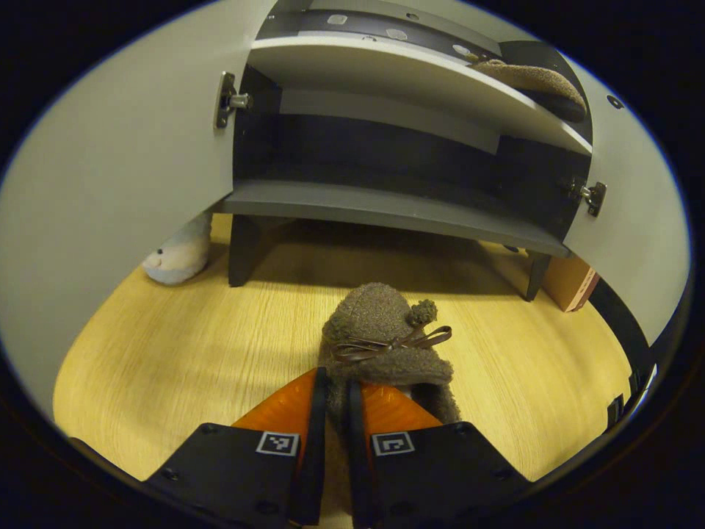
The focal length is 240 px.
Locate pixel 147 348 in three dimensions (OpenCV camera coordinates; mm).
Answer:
(-217, 102, 162)

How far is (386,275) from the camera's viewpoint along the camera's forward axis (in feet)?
1.12

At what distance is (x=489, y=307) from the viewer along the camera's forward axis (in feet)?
1.02

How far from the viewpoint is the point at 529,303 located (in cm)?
33.5

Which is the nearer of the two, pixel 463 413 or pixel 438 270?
pixel 463 413

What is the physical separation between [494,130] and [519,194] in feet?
0.56

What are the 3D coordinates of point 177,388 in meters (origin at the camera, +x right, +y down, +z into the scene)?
(-0.159, 0.130, 0.141)

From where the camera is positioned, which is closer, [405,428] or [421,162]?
[405,428]

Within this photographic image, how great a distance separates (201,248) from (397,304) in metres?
0.24

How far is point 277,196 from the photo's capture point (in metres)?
0.24

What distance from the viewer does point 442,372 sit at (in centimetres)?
11.7

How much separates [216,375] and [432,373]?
18.4cm

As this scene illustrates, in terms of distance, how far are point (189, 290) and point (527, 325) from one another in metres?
0.49

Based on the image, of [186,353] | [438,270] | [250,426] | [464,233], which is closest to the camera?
[250,426]

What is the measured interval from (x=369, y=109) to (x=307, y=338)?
448 mm

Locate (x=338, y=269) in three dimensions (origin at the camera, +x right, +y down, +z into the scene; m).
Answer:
(-0.019, 0.008, 0.337)

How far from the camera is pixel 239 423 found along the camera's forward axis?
0.228ft

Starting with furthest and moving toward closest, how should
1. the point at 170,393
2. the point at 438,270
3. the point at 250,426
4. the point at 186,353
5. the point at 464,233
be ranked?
the point at 438,270, the point at 464,233, the point at 186,353, the point at 170,393, the point at 250,426

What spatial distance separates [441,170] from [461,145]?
0.08 m

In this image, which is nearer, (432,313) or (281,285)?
(432,313)

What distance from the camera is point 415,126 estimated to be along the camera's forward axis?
384 mm

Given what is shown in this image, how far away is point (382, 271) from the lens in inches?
13.71

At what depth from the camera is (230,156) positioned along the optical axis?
17.3 cm
